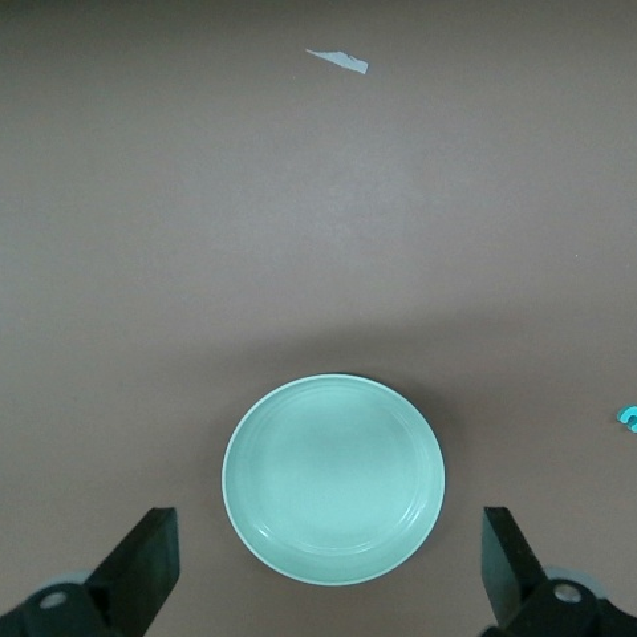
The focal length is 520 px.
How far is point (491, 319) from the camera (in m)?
0.466
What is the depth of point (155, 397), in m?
0.470
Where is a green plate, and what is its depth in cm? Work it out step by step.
Location: (335, 477)
Edges: (223, 479), (443, 479)
Apparent span = 443 - 223 = 220 px
Actual span ≈ 19.6 cm
Distance = focal length · actual span / apparent span = 520 · 19.6 / 220 = 46.3 cm
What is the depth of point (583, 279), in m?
0.463
